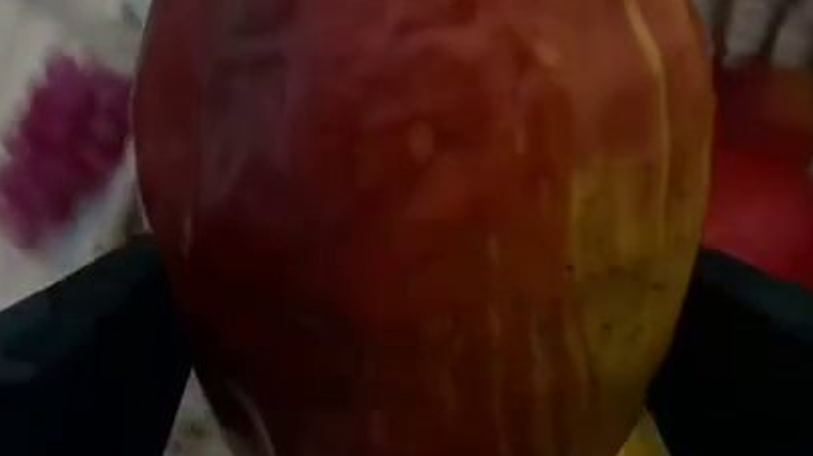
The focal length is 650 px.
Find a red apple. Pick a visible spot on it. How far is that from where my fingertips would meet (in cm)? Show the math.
Where the fingertips would meet: at (416, 249), depth ≈ 11.0 cm
Red apple: at (434, 149), depth ≈ 6.3 cm
Forward = object depth - fingertip depth = 6.3 - 11.0 = -4.7 cm
Right of the fingertips ≈ -0.3 cm
Down from the fingertips ≈ -1.8 cm
Total distance = sqrt(forward^2 + right^2 + down^2) = sqrt((-4.7)^2 + (-0.3)^2 + (-1.8)^2) = 5.0 cm
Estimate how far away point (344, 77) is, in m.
0.064
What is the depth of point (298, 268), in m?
0.068
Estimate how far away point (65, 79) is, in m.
0.351
